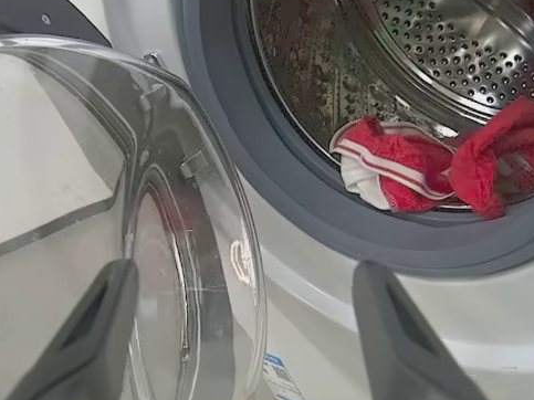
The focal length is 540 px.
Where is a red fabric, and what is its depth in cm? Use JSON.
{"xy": [401, 154], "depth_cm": 44.8}
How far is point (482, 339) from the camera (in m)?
0.41
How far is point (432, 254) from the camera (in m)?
0.40
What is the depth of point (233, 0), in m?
0.45
